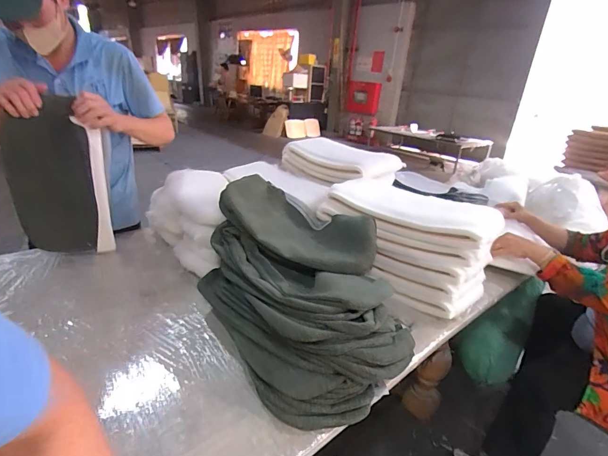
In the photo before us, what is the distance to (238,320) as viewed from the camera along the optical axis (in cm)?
75.5

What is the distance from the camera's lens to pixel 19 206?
3.459ft

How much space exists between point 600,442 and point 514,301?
1.986 ft

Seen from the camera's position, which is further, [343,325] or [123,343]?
[123,343]

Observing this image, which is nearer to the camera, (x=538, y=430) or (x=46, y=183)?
(x=46, y=183)

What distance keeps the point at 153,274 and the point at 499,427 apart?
53.67 inches

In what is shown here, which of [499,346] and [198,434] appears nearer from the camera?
[198,434]

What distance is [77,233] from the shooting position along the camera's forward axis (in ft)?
3.56

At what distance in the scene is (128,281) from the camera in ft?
3.36

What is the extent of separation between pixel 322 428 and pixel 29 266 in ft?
3.08

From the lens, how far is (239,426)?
2.008 ft

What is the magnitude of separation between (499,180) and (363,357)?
1.68m

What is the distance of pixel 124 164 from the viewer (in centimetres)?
117.9

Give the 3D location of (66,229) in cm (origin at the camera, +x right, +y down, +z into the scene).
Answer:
(-72.1, 0.6, 107.9)

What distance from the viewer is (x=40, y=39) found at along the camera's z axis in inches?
36.08

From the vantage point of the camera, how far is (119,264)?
1.10m

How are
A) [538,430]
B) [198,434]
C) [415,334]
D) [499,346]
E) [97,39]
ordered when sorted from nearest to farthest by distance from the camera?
[198,434] < [415,334] < [97,39] < [538,430] < [499,346]

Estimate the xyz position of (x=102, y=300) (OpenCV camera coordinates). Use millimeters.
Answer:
(-507, 182, 895)

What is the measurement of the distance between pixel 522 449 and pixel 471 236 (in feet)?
3.25

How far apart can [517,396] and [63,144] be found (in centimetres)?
171.9

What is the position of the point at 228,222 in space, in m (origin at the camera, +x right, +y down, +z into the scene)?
(-0.193, -0.014, 0.915)

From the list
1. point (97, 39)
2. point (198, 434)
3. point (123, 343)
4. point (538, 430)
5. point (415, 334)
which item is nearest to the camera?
point (198, 434)

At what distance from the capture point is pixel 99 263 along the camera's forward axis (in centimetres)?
109.2
